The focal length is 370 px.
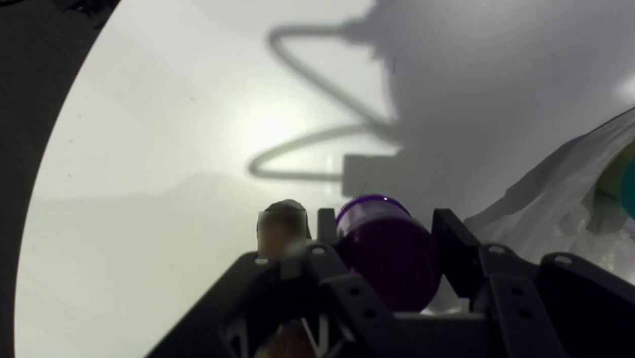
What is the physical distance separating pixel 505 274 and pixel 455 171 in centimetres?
15.0

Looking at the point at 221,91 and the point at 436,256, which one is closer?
the point at 436,256

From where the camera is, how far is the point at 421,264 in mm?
151

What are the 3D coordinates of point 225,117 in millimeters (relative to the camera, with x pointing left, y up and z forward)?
(62, 41, 253)

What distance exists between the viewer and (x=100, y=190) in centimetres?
27.2

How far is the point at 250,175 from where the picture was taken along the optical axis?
0.260 metres

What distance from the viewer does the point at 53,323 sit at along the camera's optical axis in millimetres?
301

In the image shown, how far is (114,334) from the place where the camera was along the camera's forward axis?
298 mm

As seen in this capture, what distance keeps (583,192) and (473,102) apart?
80 millimetres

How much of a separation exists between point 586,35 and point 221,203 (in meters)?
0.255

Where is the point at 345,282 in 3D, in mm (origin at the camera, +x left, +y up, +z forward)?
(-8, -28, 100)

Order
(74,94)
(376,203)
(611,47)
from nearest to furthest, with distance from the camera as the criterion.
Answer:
(376,203)
(611,47)
(74,94)

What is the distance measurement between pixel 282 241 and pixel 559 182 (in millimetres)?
162

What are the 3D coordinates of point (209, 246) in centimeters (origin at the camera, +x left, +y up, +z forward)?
(8.0, -5.0, 27.4)

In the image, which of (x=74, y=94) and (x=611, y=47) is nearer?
(x=611, y=47)

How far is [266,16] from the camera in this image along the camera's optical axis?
237 millimetres

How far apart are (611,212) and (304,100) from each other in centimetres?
20.7

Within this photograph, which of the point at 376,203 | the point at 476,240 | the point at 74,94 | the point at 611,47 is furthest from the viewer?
the point at 74,94

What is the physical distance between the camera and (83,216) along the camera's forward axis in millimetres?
278

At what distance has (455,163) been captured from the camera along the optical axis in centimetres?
24.6

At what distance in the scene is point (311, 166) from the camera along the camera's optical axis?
25.5cm

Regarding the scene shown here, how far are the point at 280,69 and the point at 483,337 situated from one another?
19.9cm
